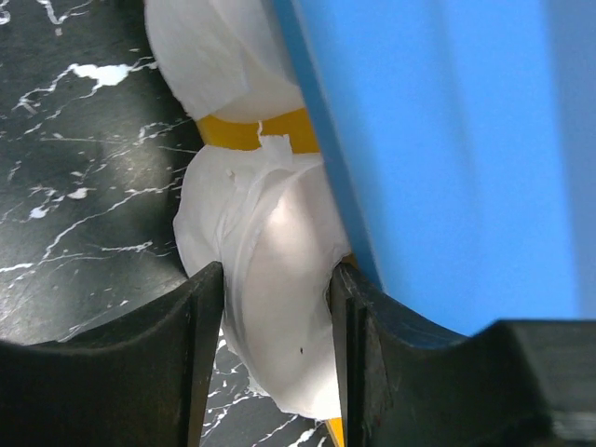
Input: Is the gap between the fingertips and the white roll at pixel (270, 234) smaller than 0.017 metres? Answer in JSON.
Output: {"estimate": false}
